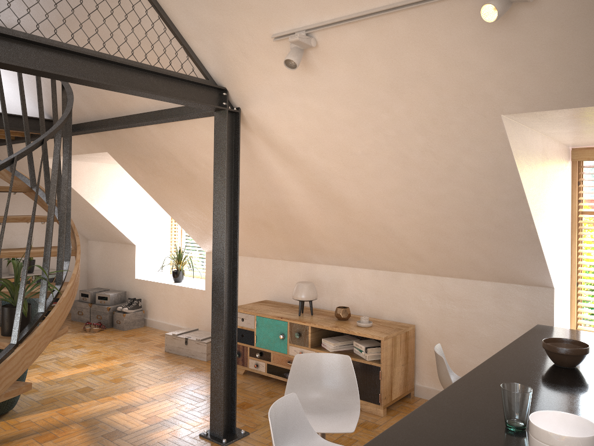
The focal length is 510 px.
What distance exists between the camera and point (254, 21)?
3.04 m

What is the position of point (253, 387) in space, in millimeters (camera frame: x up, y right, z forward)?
(-1709, -402, 4715)

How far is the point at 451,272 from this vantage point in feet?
14.1

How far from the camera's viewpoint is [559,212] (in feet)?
13.1

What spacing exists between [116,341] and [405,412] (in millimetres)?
3676

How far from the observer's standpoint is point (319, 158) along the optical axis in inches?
151

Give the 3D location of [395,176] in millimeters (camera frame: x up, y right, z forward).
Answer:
(175, 697, 3620)

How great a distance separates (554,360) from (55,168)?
302cm

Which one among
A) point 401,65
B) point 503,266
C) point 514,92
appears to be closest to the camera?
point 514,92

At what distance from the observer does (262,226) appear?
5095 millimetres

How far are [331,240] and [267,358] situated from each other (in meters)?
1.28

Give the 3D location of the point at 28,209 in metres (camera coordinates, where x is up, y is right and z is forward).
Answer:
(-0.12, -3.80, 7.27)

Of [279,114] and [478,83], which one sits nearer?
[478,83]

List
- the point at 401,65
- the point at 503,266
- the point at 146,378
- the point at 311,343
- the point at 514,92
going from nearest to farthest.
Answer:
the point at 514,92, the point at 401,65, the point at 503,266, the point at 311,343, the point at 146,378

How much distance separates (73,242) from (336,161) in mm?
2043

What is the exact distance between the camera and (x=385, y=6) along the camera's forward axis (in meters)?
2.58

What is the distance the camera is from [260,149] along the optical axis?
4063 mm

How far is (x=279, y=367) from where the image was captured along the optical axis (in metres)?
4.77

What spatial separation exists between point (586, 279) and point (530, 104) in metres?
2.28

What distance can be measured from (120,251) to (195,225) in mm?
2205

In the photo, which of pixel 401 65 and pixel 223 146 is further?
pixel 223 146

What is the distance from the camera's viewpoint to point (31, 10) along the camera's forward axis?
12.7 ft

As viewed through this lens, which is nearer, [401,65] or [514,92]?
[514,92]
